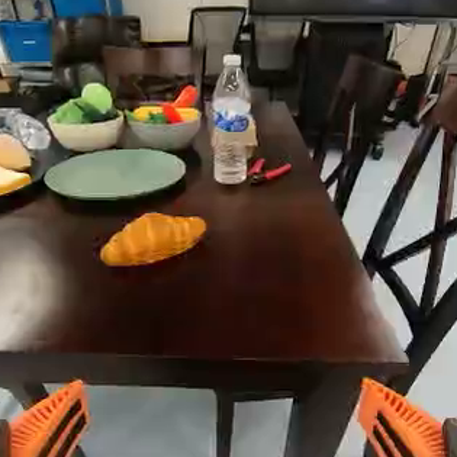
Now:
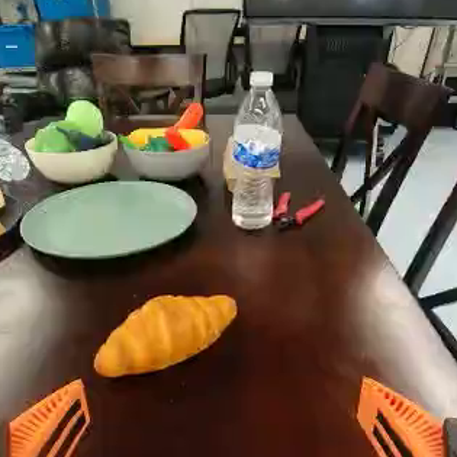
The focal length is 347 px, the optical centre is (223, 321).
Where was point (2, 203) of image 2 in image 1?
[29, 163]
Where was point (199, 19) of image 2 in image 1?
[206, 16]
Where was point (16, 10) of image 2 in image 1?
[33, 8]
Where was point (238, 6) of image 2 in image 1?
[244, 4]
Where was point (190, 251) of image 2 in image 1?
[178, 199]
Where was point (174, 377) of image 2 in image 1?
[158, 272]
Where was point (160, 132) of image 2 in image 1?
[159, 109]
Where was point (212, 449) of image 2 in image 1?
[178, 302]
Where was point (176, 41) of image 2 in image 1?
[184, 38]
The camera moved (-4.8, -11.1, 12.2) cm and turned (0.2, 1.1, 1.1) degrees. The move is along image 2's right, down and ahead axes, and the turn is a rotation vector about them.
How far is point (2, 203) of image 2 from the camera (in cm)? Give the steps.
In image 1: (29, 163)
Lens distortion: small
Corrected for the turn = (29, 163) rotated by (-0.2, -1.1, -1.1) degrees = (17, 167)
Shift in y = 167 - 203 = -36 px
Pixels from centre = 167 - 321 = -154 px
Depth = (focal length * move down - pixels from centre * move ahead) / shift = (347 * (-11.1) - (-154) * 12.2) / (-36) = (-3851.7 - (-1878.8)) / (-36) = -1972.9 / (-36) = 54.8 cm
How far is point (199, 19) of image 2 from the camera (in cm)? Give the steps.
In image 1: (206, 16)
Lens distortion: too large to triangulate
Depth by eye: about 229.4 cm
